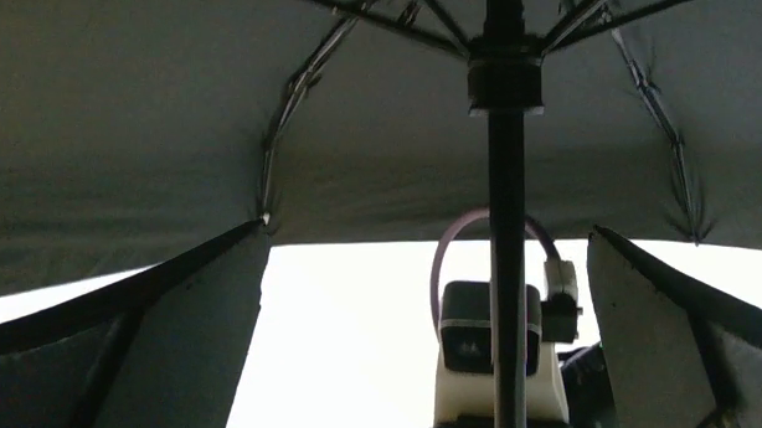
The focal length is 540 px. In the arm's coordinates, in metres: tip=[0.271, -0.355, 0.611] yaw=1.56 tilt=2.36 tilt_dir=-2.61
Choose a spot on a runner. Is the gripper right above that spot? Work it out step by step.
Runner: at (503, 83)
Going straight down, the gripper lands at: (427, 238)
Offset right in the picture: about -0.001 m
Offset up in the picture: about -0.001 m
Picture right, in the arm's axes = (cos(yaw), sin(yaw)) = (cos(1.56), sin(1.56)) = (0.011, 1.000)
Picture up, in the arm's axes = (-sin(yaw), cos(yaw)) = (-1.000, 0.011)
Move = offset right * picture right + offset up * picture up = -0.001 * (0.011, 1.000) + (-0.001) * (-1.000, 0.011) = (0.001, -0.001) m
New position = tip + move = (0.271, -0.355) + (0.001, -0.001) = (0.272, -0.356) m
Length of the move = sqrt(0.001^2 + (-0.001)^2) = 0.001 m
Lined up (within 0.02 m)? 0.001 < 0.02, so yes
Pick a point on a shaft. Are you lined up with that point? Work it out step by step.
Shaft: at (505, 222)
Going straight down, the gripper lands at: (427, 238)
Offset right in the picture: about 0.018 m
Offset up in the picture: about 0.005 m
Picture right, in the arm's axes = (cos(yaw), sin(yaw)) = (cos(1.56), sin(1.56)) = (0.011, 1.000)
Picture up, in the arm's axes = (-sin(yaw), cos(yaw)) = (-1.000, 0.011)
Move = offset right * picture right + offset up * picture up = 0.018 * (0.011, 1.000) + 0.005 * (-1.000, 0.011) = (-0.005, 0.018) m
New position = tip + move = (0.271, -0.355) + (-0.005, 0.018) = (0.266, -0.337) m
Length of the move = sqrt((-0.005)^2 + 0.018^2) = 0.019 m
Lined up (within 0.02 m)? 0.019 < 0.02, so yes
